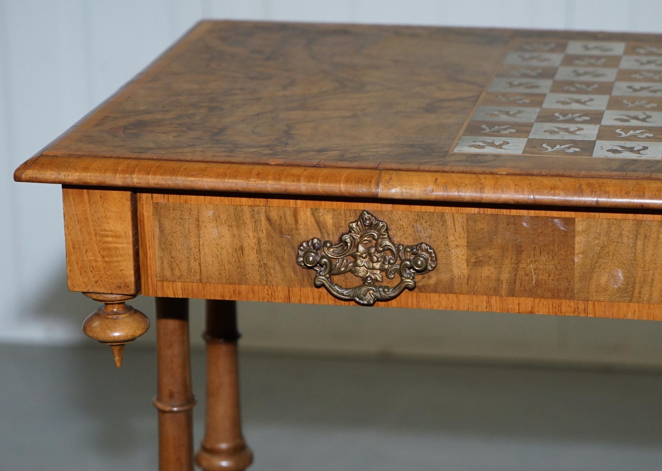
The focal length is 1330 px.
### How far do you reckon the ornate floral handle escutcheon at (365, 261) is from the silver inlaid chess square at (564, 131), in cm?
It's about 17.0 cm.

### The spot at pixel (118, 243) and the spot at pixel (347, 176): distance, in cm?
Somewhere around 15.6 cm.

### What's the distance to the silver inlaid chess square at (564, 131) from the camera position, in cm?
The depth is 89.5 cm.

### How long would a straight line from the spot at pixel (485, 144) to the spot at pixel (171, 152) be, in cm?
Around 20.2 cm, point to point.

### What's the depth of the ornate floral handle escutcheon in this frame, in cm?
It's 83.7 cm away.

### Compute the depth of the spot at pixel (485, 144) in camera coordinates. In cm, please.
Its depth is about 86.5 cm.

### For this image, determine the depth of the spot at pixel (118, 243). In cm, please.
It's 84.7 cm away.

